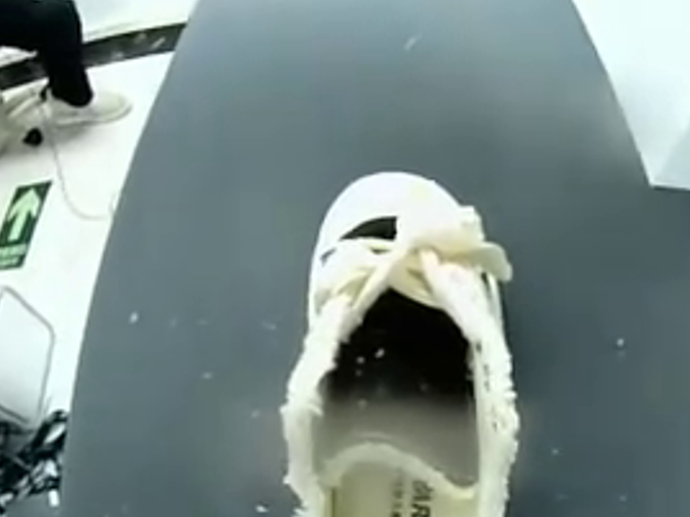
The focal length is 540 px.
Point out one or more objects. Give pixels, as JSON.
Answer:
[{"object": "shoe", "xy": [405, 487]}]

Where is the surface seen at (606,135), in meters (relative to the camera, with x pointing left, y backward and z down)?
(-0.190, -0.368, -0.099)

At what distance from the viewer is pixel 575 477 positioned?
0.243 metres

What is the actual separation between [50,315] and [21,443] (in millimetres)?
352

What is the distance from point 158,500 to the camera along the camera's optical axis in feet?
0.822

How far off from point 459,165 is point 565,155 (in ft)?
0.256

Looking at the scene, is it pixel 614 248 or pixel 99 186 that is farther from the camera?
pixel 99 186

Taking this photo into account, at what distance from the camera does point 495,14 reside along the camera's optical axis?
17.97 inches

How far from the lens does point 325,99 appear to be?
0.397 m

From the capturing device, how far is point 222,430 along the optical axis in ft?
0.881

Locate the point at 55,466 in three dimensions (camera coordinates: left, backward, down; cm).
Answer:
(57.3, -88.4, 36.3)

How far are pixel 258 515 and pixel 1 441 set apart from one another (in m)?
0.958

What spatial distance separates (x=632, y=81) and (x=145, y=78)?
1.562 m

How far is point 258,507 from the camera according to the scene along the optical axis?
0.246 metres

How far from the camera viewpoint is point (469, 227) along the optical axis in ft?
0.742

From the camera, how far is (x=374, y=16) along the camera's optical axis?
0.456 meters

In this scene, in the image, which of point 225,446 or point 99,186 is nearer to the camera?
point 225,446

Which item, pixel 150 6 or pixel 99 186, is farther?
pixel 150 6
